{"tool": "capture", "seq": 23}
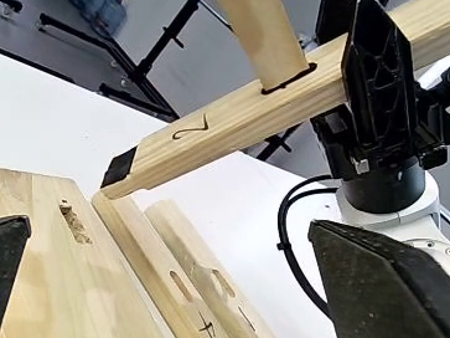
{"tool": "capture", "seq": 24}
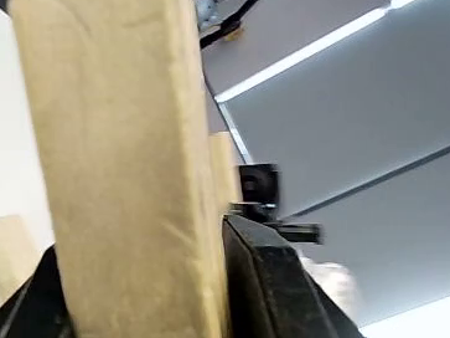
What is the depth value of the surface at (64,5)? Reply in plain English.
It's roughly 0.056 meters from the lens.
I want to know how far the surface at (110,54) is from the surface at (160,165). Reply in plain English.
roughly 0.018 meters
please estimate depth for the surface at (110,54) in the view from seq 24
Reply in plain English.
About 0.056 meters from the camera.
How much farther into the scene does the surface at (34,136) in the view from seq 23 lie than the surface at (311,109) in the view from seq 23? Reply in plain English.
Just about 0.127 meters.
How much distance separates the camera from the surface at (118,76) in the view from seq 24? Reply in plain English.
Maybe 0.056 meters.
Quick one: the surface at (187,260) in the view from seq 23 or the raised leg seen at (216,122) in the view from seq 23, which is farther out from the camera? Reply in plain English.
The surface at (187,260) in the view from seq 23 lies farther out.
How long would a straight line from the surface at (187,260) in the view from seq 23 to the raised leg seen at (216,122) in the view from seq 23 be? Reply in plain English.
Roughly 0.166 meters.
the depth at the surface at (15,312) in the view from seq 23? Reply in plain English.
Roughly 0.171 meters.
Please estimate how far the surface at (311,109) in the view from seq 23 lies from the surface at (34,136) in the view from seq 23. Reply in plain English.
Just about 0.265 meters.
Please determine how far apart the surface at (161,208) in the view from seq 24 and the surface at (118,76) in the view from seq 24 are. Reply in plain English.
It comes to 0.021 meters.
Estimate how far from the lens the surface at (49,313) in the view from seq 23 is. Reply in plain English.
I'd say 0.184 meters.
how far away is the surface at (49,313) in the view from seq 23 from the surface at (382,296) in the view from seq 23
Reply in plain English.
~0.173 meters
